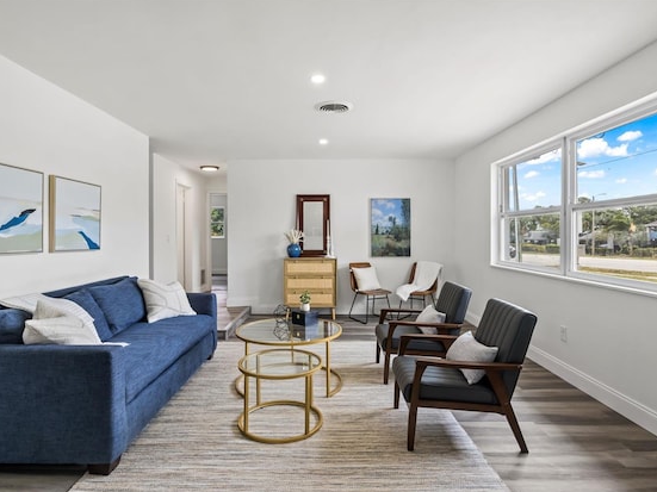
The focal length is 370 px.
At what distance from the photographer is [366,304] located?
592cm

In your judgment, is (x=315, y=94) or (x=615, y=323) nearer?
(x=615, y=323)

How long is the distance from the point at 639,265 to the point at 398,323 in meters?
1.82

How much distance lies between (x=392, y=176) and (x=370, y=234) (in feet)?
3.32

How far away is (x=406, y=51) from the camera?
2567 millimetres

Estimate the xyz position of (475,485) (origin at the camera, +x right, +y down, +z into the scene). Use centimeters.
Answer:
(75, 123, 192)

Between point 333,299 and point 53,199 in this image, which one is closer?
point 53,199

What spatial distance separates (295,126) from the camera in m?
4.28

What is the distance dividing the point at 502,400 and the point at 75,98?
4118 millimetres

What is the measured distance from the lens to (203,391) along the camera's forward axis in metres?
3.04

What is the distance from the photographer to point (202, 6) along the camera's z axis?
205 cm

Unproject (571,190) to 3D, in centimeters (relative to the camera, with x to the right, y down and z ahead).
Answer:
(222, -51, 346)

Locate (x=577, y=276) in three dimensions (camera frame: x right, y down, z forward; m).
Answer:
(2.22, 0.28, 3.37)

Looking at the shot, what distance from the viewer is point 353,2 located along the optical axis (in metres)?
2.04

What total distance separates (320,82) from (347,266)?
3.57 meters

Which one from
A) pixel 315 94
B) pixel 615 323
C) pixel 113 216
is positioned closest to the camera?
pixel 615 323

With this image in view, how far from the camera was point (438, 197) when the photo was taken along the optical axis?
6203mm

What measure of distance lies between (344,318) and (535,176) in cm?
329

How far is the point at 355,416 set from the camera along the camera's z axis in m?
2.65

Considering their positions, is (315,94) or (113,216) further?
(113,216)

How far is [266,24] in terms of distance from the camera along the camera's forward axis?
87.6 inches

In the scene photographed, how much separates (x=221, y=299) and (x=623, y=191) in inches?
240

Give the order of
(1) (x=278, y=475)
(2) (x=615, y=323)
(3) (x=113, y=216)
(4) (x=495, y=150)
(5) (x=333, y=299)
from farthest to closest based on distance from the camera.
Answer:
1. (5) (x=333, y=299)
2. (4) (x=495, y=150)
3. (3) (x=113, y=216)
4. (2) (x=615, y=323)
5. (1) (x=278, y=475)
